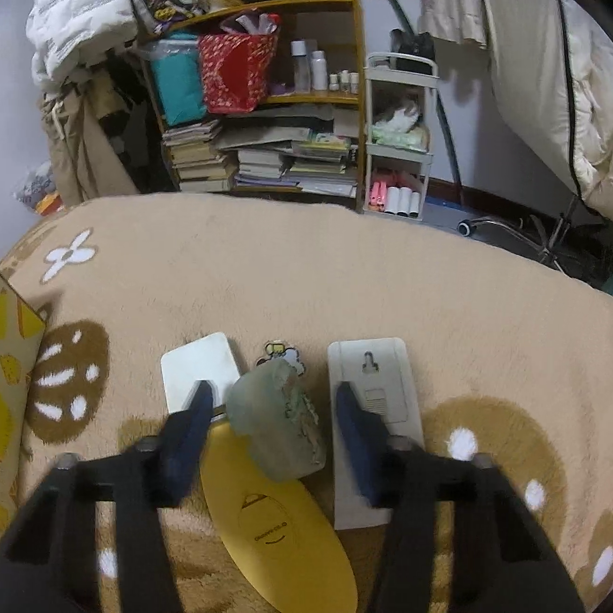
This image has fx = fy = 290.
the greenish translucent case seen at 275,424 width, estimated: 3.1 cm
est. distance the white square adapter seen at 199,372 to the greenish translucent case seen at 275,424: 6.5 cm
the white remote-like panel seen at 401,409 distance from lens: 13.9 cm
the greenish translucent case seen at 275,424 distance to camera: 11.4 cm
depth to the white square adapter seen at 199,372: 16.1 cm
